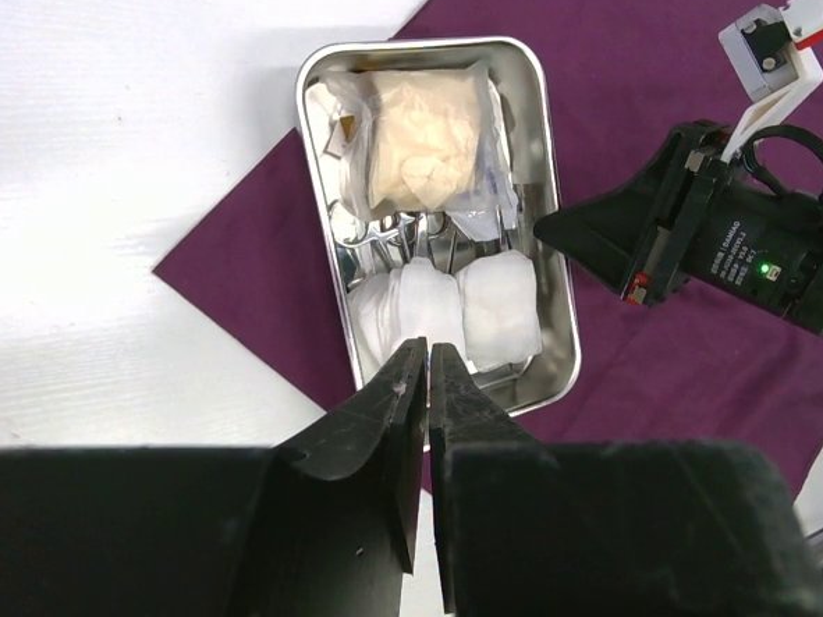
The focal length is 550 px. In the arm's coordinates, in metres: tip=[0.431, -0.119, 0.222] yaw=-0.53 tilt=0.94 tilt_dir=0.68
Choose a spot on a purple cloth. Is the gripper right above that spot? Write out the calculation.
Purple cloth: pixel (620, 24)
Where the gripper would land: (296, 309)
Offset right in the image ~ 0.250 m
Offset up in the image ~ 0.217 m
Image right, in the arm's axes = (cos(yaw), sin(yaw)) = (cos(-0.53), sin(-0.53)) = (0.863, -0.506)
Image up, in the arm's axes = (-sin(yaw), cos(yaw)) = (0.506, 0.863)
Move = offset right * image right + offset up * image up = 0.250 * (0.863, -0.506) + 0.217 * (0.506, 0.863) = (0.326, 0.061) m
New position = tip + move = (0.431, -0.119) + (0.326, 0.061) = (0.757, -0.058) m
Distance to move = sqrt(0.326**2 + 0.061**2) = 0.332 m
Lined up (within 0.02 m)? 0.332 >= 0.02, so no
